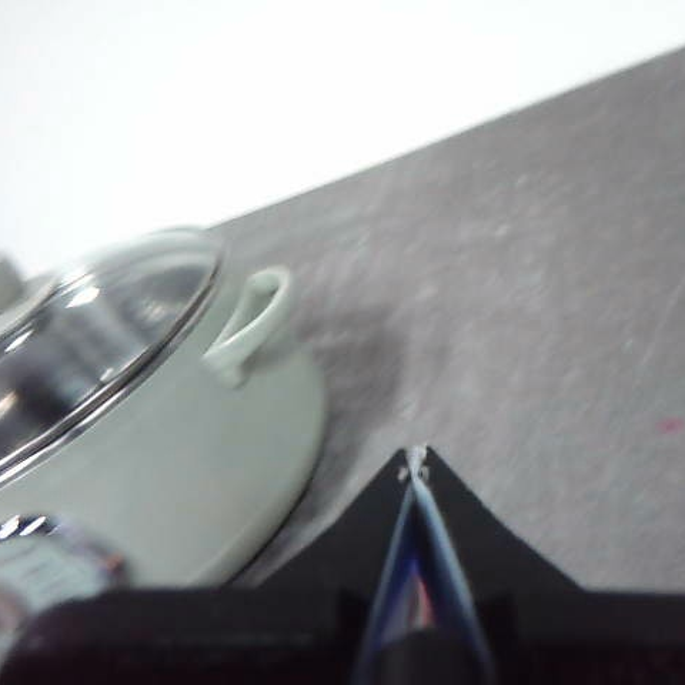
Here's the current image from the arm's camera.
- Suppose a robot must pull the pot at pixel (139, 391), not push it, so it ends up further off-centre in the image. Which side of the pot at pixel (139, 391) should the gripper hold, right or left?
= left
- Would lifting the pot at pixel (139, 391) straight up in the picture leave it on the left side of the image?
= yes
